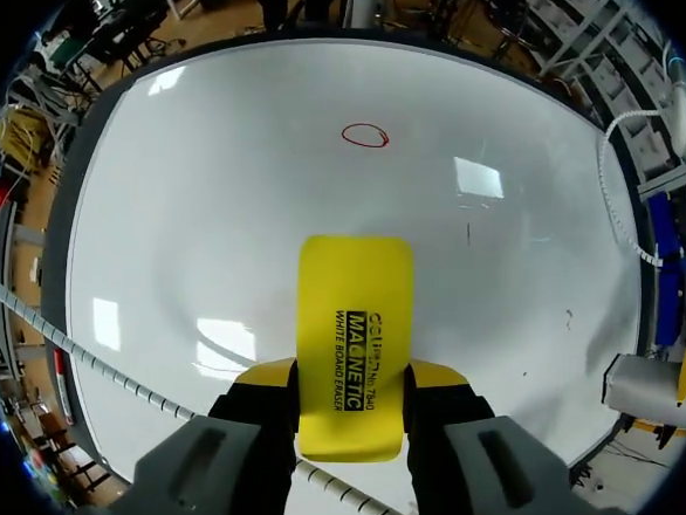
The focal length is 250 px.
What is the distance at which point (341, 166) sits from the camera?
18.5 cm

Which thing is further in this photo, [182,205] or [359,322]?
[182,205]

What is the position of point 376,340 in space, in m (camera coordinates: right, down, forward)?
(0.013, 0.032, 0.090)

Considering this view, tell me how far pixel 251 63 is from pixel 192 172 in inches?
5.90

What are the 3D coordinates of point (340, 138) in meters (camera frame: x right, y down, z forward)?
(-0.003, -0.099, 0.189)

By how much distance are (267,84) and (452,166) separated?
198mm

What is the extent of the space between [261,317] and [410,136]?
0.190 m

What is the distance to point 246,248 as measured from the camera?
17.3 centimetres

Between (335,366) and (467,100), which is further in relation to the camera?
(467,100)

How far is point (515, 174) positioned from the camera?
19.1cm

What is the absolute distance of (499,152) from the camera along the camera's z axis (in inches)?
7.62

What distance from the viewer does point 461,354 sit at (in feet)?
0.544

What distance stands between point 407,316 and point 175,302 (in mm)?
178

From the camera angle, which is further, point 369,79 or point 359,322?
point 369,79

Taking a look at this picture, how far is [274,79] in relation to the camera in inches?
7.83

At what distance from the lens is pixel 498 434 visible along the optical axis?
4.2cm

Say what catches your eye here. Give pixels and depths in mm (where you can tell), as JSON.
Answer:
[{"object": "eraser", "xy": [355, 332], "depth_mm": 91}, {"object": "ring", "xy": [365, 136]}]

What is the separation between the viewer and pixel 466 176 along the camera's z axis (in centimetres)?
18.7
